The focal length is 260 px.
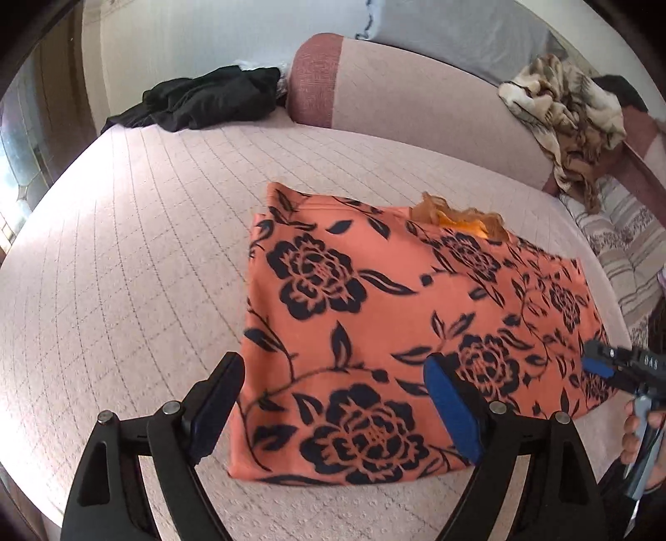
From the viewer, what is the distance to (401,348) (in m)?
0.160

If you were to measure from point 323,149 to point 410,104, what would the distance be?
233 mm

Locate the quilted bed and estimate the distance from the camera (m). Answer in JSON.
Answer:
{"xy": [125, 271], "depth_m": 0.185}

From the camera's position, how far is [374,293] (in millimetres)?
180

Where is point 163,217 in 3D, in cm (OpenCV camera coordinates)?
(-18.5, -7.4, 22.9)

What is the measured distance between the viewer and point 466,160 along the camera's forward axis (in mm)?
475

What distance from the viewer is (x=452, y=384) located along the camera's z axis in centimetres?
8.1

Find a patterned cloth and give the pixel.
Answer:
(570, 112)

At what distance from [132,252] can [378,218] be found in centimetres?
24.2

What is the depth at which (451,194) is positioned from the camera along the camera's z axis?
1.087ft

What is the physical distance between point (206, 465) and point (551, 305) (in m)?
0.350

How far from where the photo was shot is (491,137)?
42.7 centimetres

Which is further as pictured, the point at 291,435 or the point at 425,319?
the point at 425,319

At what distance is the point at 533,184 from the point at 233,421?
77.9cm

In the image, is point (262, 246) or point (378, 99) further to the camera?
point (378, 99)

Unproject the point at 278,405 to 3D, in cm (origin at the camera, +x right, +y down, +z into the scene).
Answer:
(-3.0, 6.7, 12.9)

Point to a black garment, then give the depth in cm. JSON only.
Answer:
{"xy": [200, 100], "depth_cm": 30.9}

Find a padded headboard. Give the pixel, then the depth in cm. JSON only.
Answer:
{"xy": [416, 96], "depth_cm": 39.0}

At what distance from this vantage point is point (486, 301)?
0.187 meters

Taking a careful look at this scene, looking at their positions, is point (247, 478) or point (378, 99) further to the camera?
point (378, 99)

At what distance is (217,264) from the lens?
0.678 ft
